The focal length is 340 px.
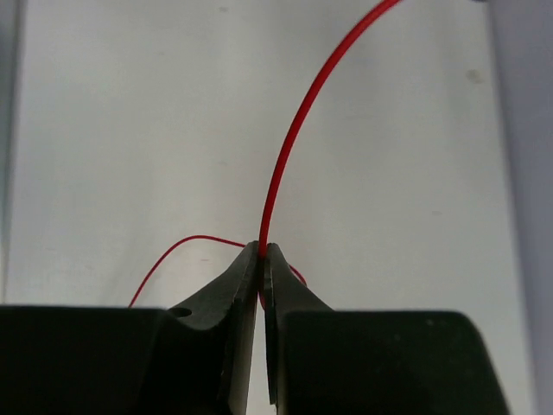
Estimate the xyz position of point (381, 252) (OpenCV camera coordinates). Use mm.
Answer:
(153, 59, 493)

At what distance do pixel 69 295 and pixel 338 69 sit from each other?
451mm

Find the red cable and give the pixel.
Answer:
[285,147]

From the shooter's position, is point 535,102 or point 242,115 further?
point 535,102

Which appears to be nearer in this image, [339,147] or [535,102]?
[339,147]

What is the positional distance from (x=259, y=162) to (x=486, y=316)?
464mm

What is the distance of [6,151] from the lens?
32.2 cm

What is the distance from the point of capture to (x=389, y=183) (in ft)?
1.692

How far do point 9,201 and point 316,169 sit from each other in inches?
13.60

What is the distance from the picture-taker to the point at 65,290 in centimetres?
32.9

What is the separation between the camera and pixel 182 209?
0.385 m

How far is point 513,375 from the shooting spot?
547mm

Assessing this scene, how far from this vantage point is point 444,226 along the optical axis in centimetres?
55.3

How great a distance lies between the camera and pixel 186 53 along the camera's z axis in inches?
16.12

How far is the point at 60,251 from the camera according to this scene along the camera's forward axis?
0.331 metres

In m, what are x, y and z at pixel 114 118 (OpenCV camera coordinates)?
(-0.177, -0.103, 0.367)

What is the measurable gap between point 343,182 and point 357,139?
7.3cm

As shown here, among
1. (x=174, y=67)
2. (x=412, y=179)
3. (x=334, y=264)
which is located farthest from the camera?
(x=412, y=179)
